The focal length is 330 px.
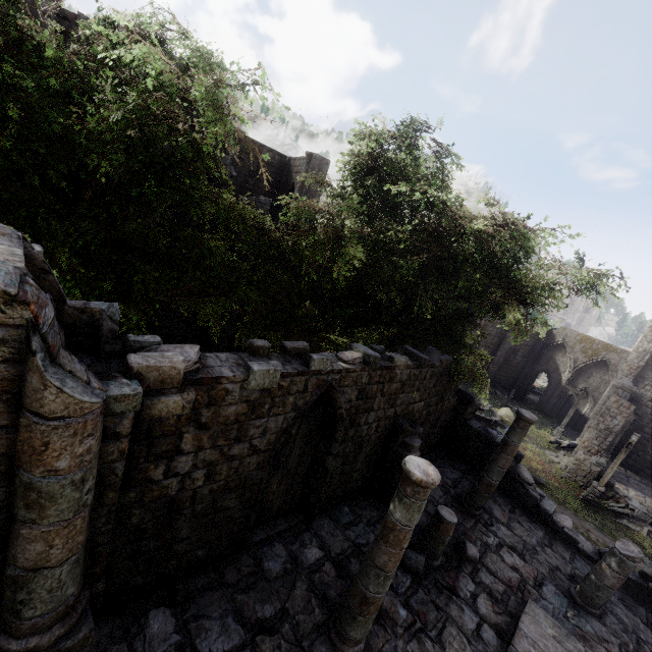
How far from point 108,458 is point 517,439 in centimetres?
1101

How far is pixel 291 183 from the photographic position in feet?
82.8

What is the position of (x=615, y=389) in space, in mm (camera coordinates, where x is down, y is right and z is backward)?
(5222, 23769, -26734)

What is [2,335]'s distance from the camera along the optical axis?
2.72 m

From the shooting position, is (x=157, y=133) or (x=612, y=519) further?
(x=612, y=519)

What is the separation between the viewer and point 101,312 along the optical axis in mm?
4137

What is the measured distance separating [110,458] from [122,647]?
3.77 m

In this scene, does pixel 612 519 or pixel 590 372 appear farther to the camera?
pixel 590 372

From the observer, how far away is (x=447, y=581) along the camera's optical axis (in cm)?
838

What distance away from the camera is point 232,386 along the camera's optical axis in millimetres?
5090

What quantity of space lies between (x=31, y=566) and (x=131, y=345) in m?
2.54

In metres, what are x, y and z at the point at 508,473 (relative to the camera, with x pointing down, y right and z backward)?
(5.79, 7.19, -12.81)

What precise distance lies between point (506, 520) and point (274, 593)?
29.7 feet

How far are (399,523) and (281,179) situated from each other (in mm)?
26344

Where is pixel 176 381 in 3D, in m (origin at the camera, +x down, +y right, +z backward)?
(0.74, -2.00, -4.36)

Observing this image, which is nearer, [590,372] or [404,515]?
[404,515]

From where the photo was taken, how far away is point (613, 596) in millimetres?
9891

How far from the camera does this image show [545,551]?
10.7 meters

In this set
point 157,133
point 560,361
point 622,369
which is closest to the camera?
point 157,133

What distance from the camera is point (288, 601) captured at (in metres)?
6.56

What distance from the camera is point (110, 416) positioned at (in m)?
3.66

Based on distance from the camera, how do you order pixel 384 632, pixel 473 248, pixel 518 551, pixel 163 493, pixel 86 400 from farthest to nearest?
pixel 518 551 → pixel 473 248 → pixel 384 632 → pixel 163 493 → pixel 86 400

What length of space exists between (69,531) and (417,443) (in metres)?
8.59
